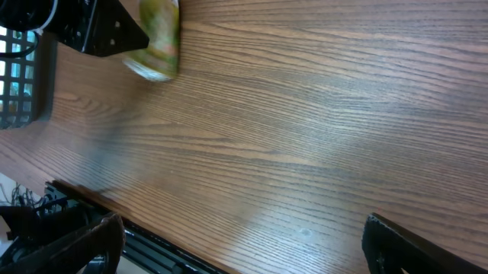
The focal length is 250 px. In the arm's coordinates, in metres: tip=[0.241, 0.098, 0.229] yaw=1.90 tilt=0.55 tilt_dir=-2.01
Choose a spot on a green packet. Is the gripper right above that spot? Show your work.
Green packet: pixel (151, 61)
Where the gripper would land: (318, 153)
Error right in the picture: about -0.235 m
Error up in the picture: about 0.128 m
Picture right, in the arm's axes = (cos(yaw), sin(yaw)) = (cos(1.90), sin(1.90)) = (-0.323, 0.946)
Picture up, in the arm's axes = (-sin(yaw), cos(yaw)) = (-0.946, -0.323)
Move = error right * picture right + error up * picture up = -0.235 * (-0.323, 0.946) + 0.128 * (-0.946, -0.323) = (-0.045, -0.264) m
New position = tip + move = (0.241, 0.098) + (-0.045, -0.264) = (0.196, -0.166) m
Distance to move = sqrt((-0.045)^2 + (-0.264)^2) = 0.268 m
Lined up (within 0.02 m)? 0.268 >= 0.02, so no
